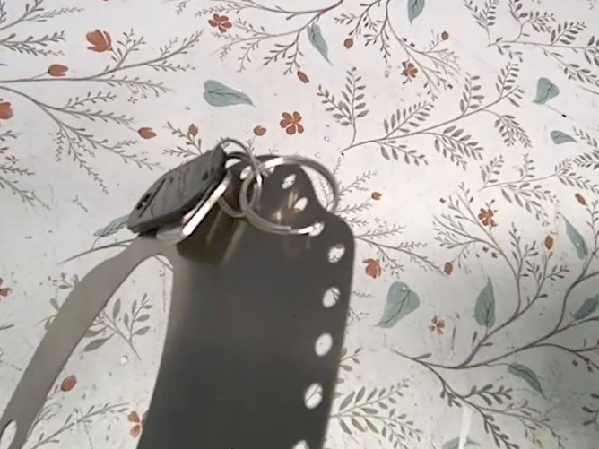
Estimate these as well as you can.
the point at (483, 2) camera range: 49.7 cm.
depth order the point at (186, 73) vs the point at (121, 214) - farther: The point at (186, 73).
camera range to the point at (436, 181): 40.7 cm.
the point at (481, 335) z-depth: 37.0 cm.
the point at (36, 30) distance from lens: 35.3 cm.
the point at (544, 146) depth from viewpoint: 45.4 cm.
